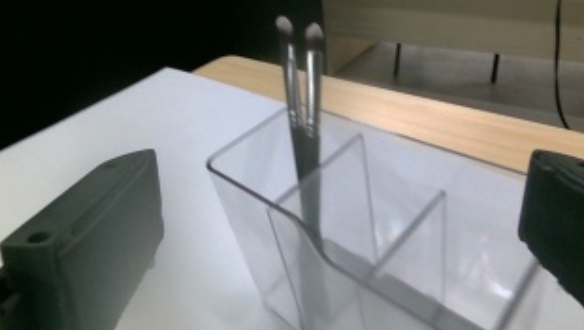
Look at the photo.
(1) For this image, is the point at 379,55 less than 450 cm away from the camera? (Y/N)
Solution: Y
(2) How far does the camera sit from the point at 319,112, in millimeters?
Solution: Around 198 mm.
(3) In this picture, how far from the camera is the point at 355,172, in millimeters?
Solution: About 188 mm.
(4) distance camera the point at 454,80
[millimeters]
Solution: Somewhere near 1697 mm.
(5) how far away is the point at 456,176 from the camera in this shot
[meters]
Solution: It's 0.158 m away.
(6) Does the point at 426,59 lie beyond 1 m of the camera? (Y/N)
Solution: Y
